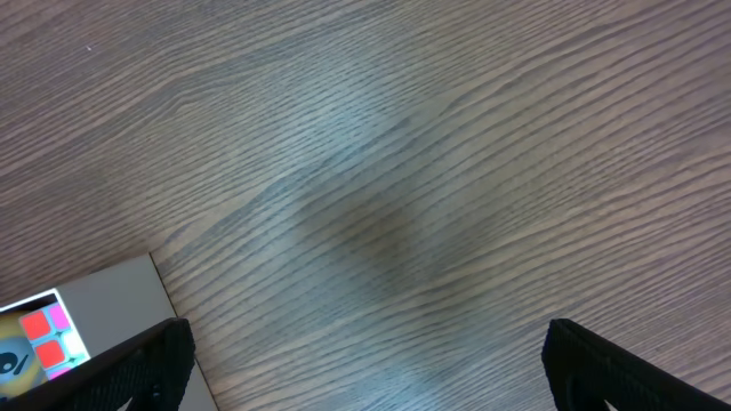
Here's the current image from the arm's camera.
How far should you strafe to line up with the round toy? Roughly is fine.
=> Left: 0.23 meters
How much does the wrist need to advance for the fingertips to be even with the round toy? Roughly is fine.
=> 0.11 meters
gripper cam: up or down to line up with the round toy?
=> Down
